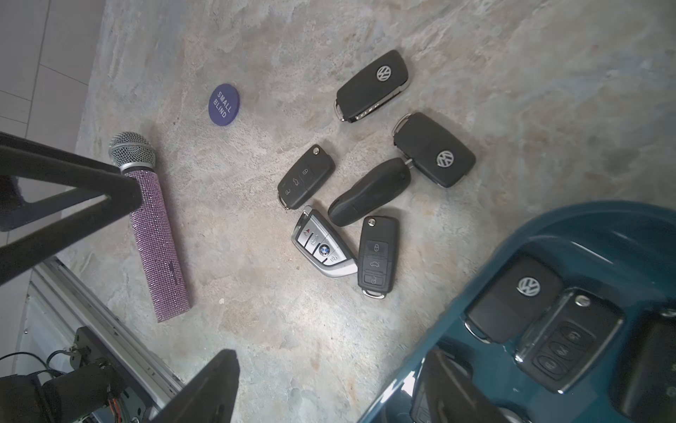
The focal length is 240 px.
<question>If the purple round disc were shoved straight away from the smooth black car key @ (x=386, y=181), which way would it slide in the camera's view, right or left?</question>
<answer>left</answer>
<question>If a zoomed-in crop is centered on the smooth black car key @ (x=386, y=181) and I want it on the purple round disc instead, which way do I slide the crop, right or left?</question>
<answer>left</answer>
<question>In OpenGL-style texture coordinates with v = 0 at the bottom of the image, which has the greater v, the purple round disc or the smooth black car key @ (x=386, y=181)?</question>
<answer>the purple round disc</answer>
<question>If an ultrasonic sensor beside the lens pinged both, which echo would return last: the purple round disc or the smooth black car key @ (x=386, y=181)?</question>
<answer>the purple round disc</answer>
<question>To stretch a string straight from the camera to one object, which needs the longer string, the black flip key @ (x=379, y=243) or the purple round disc?</question>
<answer>the purple round disc</answer>
